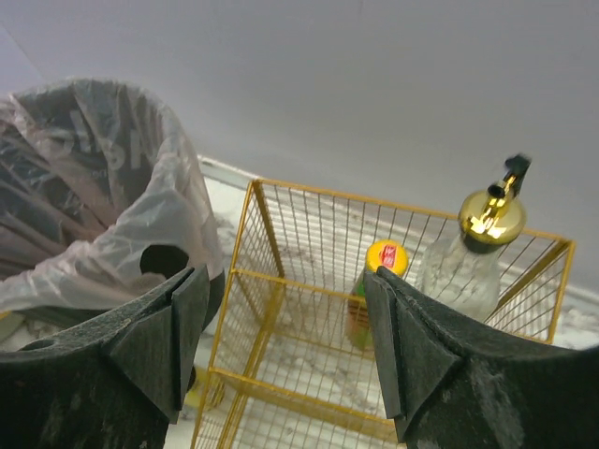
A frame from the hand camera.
> depth of the point at (x=91, y=204)
46.1 cm
> How far into the scene is the point at (x=79, y=138), counting from the camera?
41.1 cm
> I need the actual distance from the point at (x=215, y=267) to the point at (x=79, y=138), not the on-screen one.
22.1 cm
> What margin of depth does the point at (x=90, y=48) have over the point at (x=215, y=267)?
19.2 cm
> Say how far the point at (x=23, y=330) is from the point at (x=43, y=166).
26.9 cm
